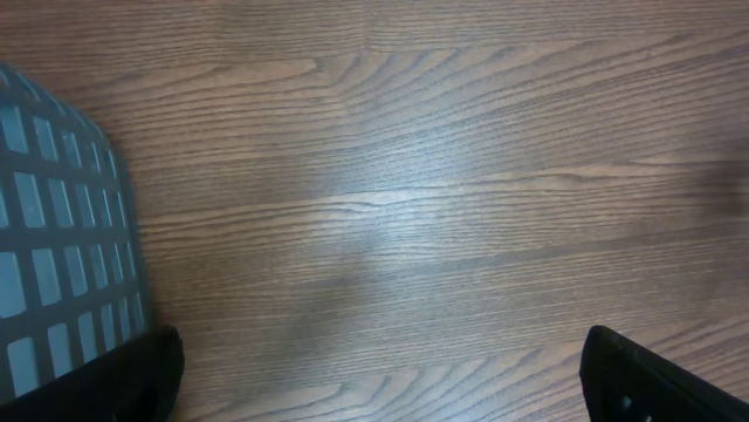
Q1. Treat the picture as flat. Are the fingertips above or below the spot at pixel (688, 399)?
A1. above

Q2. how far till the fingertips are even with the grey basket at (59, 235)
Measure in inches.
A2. 3.8 in

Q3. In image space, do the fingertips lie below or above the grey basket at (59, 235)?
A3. below

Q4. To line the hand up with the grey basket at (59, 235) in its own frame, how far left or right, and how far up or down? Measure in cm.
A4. 16.2 cm to the left and 2.3 cm down

